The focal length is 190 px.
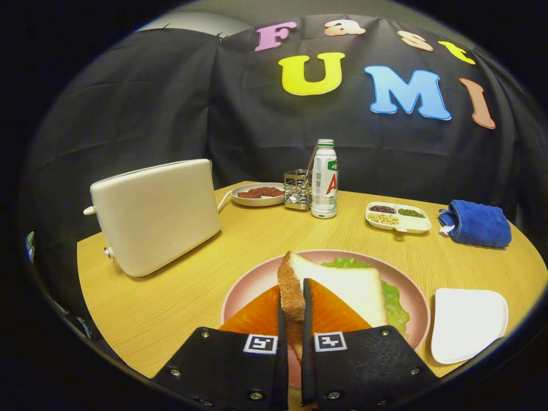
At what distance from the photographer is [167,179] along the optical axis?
24.6 centimetres

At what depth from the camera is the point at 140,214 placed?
21.4 centimetres

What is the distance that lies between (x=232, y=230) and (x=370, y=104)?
0.72m

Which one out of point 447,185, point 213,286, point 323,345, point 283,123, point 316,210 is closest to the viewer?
point 323,345

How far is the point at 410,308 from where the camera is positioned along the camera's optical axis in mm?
130

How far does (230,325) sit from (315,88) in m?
0.89

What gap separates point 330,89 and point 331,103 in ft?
0.27

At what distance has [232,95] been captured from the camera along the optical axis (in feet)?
2.72

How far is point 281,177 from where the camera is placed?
2.804 ft

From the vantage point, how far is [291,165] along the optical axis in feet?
2.67

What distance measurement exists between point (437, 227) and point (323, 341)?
458 millimetres

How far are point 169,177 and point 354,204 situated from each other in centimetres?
48.3

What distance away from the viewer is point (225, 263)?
0.28 metres

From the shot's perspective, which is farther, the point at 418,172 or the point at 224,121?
the point at 224,121

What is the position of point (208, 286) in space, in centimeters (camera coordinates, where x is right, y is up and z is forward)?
(-9.4, -12.6, 22.4)

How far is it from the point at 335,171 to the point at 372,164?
356 millimetres

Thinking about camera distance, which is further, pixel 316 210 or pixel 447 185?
pixel 447 185

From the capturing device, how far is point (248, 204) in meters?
0.53

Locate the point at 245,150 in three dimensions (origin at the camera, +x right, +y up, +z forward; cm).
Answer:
(-14.7, 31.6, 89.8)

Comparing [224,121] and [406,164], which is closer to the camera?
[406,164]

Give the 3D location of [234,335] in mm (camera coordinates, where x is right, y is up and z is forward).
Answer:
(-20, -67, 64)

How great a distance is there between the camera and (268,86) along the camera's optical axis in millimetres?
735

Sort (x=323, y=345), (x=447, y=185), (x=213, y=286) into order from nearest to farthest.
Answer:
1. (x=323, y=345)
2. (x=213, y=286)
3. (x=447, y=185)
